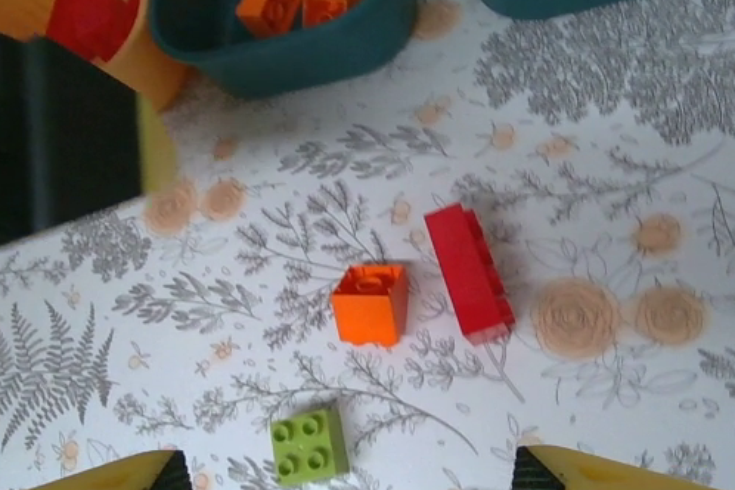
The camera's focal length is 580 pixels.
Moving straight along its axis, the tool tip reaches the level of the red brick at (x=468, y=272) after 6.7 in.
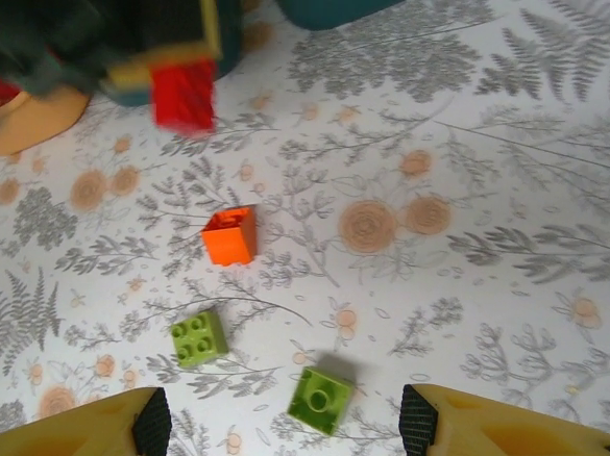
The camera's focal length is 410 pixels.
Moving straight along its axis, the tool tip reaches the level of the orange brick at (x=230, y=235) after 7.7 in.
